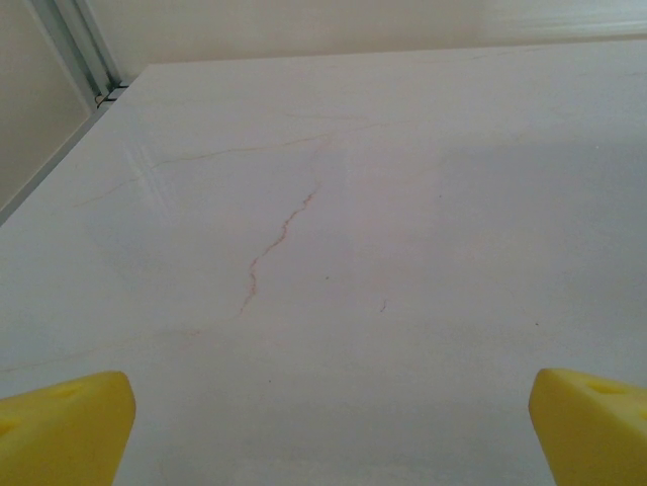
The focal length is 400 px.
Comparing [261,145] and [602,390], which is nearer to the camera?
[602,390]

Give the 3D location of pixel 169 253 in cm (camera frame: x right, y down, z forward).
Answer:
(-9.0, 0.6, 23.1)

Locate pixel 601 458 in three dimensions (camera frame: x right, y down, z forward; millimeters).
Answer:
(50, 39, 71)

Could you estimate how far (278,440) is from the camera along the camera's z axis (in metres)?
0.155

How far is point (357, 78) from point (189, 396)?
0.304 metres

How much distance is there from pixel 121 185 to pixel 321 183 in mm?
144

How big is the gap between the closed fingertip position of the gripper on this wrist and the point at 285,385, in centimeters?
8.3

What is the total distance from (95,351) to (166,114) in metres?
0.232

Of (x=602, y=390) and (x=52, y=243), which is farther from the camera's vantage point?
(x=52, y=243)

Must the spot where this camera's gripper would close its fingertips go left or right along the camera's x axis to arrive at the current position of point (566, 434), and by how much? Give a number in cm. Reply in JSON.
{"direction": "right", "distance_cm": 4.8}

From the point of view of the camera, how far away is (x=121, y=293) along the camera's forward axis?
0.700 feet

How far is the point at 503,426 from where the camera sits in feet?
0.496

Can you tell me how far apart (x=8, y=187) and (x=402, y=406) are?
370mm

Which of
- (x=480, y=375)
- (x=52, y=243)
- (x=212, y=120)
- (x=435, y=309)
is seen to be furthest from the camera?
(x=212, y=120)

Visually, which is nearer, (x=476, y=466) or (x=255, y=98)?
(x=476, y=466)

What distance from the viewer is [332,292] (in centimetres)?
20.2

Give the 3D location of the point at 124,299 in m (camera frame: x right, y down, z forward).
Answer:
(-0.106, 0.030, 0.210)

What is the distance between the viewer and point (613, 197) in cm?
23.1

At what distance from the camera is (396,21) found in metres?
0.392

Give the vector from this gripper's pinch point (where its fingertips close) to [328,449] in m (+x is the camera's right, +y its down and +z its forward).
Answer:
(0.000, 0.044, 0.058)

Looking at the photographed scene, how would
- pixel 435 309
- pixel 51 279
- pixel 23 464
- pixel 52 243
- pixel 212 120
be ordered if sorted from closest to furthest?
pixel 23 464 → pixel 435 309 → pixel 51 279 → pixel 52 243 → pixel 212 120

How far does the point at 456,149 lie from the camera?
27.7cm

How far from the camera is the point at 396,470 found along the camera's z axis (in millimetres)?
144

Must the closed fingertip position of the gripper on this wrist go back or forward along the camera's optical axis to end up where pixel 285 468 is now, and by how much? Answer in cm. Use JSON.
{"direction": "forward", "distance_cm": 5.4}

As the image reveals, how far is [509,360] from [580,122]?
0.212 meters

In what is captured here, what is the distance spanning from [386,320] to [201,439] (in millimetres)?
94

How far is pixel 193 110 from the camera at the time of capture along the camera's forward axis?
35.1 centimetres
